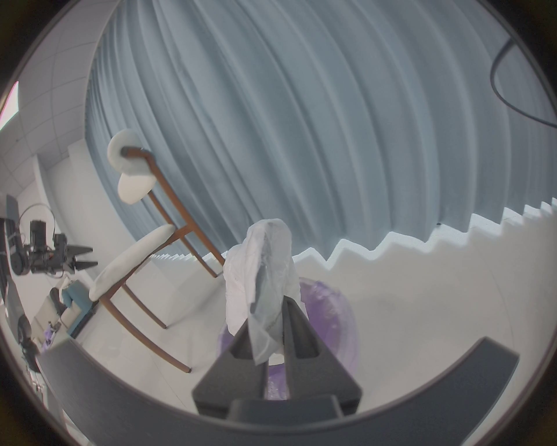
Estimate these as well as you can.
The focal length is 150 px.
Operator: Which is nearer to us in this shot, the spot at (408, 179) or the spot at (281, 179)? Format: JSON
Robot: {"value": "spot at (408, 179)"}
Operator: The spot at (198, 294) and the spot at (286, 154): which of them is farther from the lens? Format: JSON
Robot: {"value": "spot at (198, 294)"}
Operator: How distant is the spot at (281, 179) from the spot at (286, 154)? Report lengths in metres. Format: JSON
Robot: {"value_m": 0.150}
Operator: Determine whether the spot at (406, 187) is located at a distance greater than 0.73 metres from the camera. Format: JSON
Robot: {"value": false}
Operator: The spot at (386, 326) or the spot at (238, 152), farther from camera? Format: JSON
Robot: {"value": "spot at (238, 152)"}
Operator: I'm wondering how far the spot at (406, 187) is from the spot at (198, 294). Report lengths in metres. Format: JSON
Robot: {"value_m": 1.096}
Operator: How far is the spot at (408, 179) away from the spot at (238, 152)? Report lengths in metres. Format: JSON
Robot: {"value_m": 0.570}
